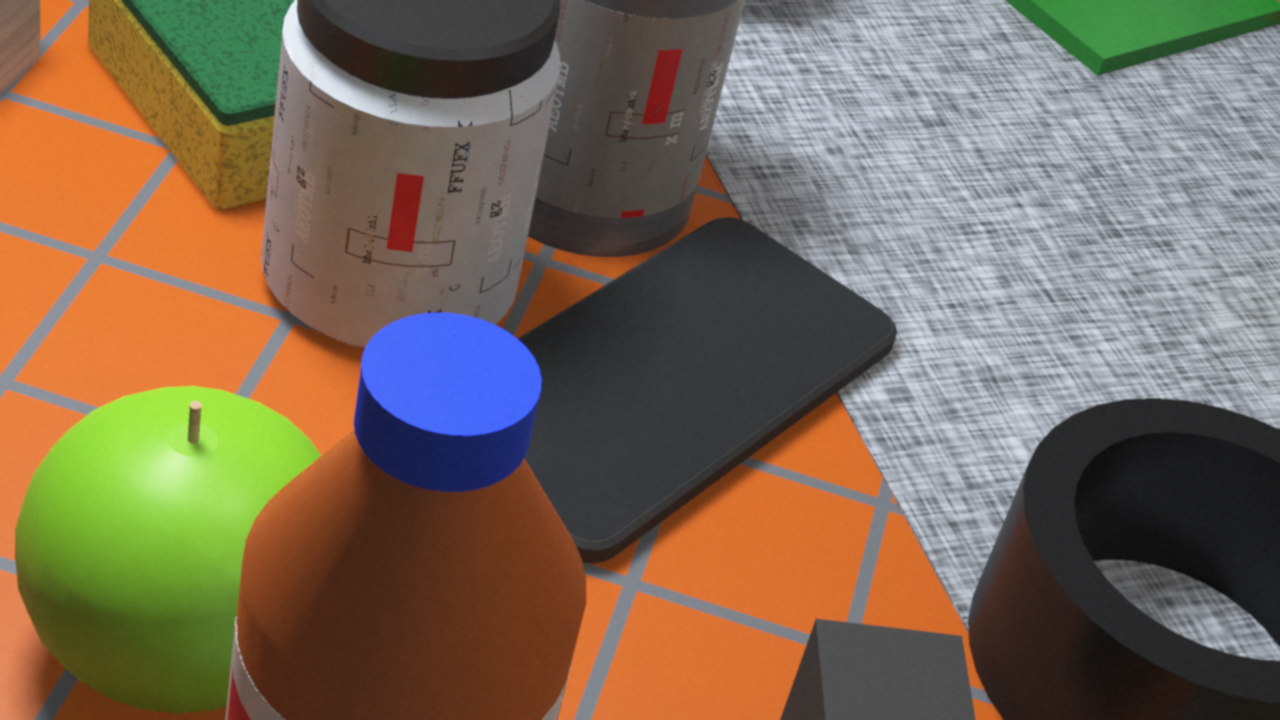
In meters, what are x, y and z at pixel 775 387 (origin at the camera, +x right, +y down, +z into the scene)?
(0.037, 0.008, 0.615)

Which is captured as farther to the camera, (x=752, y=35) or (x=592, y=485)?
(x=752, y=35)

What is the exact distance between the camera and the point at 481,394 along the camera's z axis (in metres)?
0.366

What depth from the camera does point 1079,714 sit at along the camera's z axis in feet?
1.731

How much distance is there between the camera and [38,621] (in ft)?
1.571

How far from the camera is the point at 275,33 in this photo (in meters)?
0.649

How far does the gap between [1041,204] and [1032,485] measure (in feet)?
0.646

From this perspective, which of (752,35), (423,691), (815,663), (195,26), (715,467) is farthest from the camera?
(752,35)

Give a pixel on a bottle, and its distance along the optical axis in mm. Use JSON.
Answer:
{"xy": [415, 550], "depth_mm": 372}

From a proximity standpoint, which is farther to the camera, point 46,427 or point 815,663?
point 46,427

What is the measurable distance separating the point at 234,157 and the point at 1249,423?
0.943 feet

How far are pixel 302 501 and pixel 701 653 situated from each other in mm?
186

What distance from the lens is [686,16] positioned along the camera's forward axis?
60.7 cm

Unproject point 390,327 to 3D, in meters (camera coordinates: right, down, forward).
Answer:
(-0.042, -0.005, 0.374)

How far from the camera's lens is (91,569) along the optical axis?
46.4 centimetres

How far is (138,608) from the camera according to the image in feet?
1.519

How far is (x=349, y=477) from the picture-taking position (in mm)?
376

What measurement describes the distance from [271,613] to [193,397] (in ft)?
0.383
